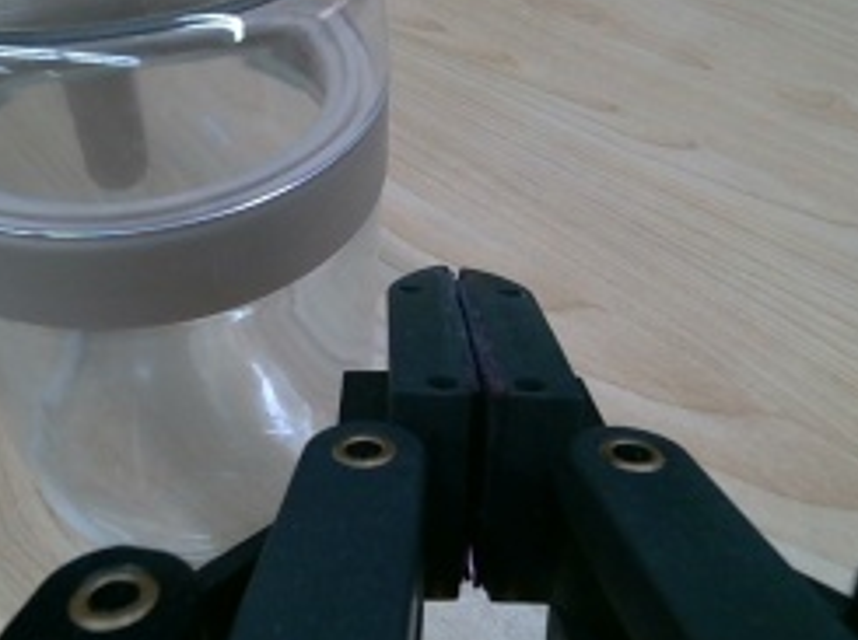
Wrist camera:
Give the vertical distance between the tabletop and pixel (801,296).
0mm
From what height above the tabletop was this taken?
156mm
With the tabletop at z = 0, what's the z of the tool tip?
69mm
